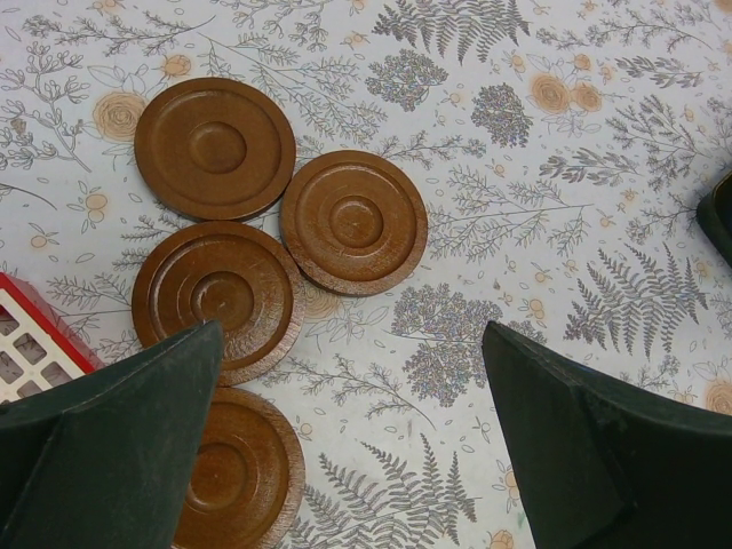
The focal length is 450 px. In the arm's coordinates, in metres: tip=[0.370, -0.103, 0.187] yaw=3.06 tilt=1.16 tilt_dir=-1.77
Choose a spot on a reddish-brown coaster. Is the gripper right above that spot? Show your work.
Reddish-brown coaster: at (214, 142)
Going straight down, the gripper lands at: (293, 367)
Offset right in the image ≈ -0.065 m
Offset up in the image ≈ 0.154 m
Image right, in the arm's axes = (cos(yaw), sin(yaw)) = (cos(3.06), sin(3.06)) = (-0.997, 0.082)
Image up, in the arm's axes = (-sin(yaw), cos(yaw)) = (-0.082, -0.997)
Move = offset right × image right + offset up × image up = -0.065 × (-0.997, 0.082) + 0.154 × (-0.082, -0.997) = (0.052, -0.159) m
Target = tip + move = (0.370, -0.103) + (0.052, -0.159) = (0.422, -0.262) m
Length of the move = √(0.052² + (-0.159)²) = 0.167 m
Lined up (within 0.02 m)? 0.167 ≥ 0.02, so no
